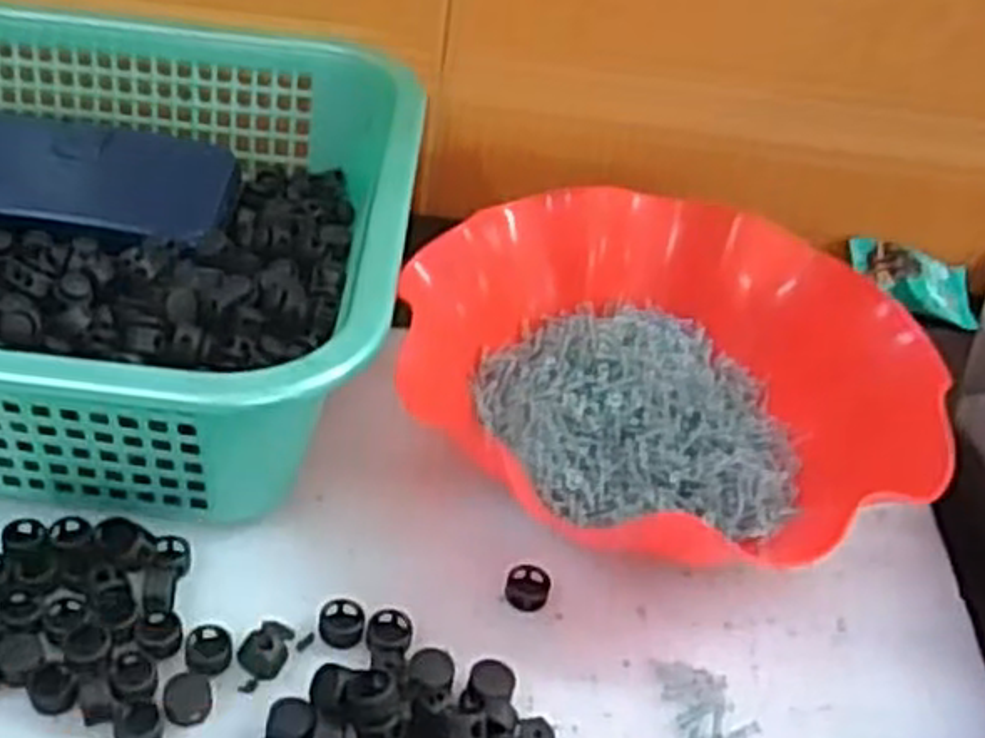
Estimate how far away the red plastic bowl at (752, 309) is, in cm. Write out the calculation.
Opposite edges: (398, 356), (956, 449)
True size ≈ 25.2 cm
Size in the image = √((956 − 398)² + (449 − 356)²) = 566 px
Focal length ≈ 1150 px
Depth = focal length × true size / size in the image = 1150 × 25.2 / 566 = 51.2 cm
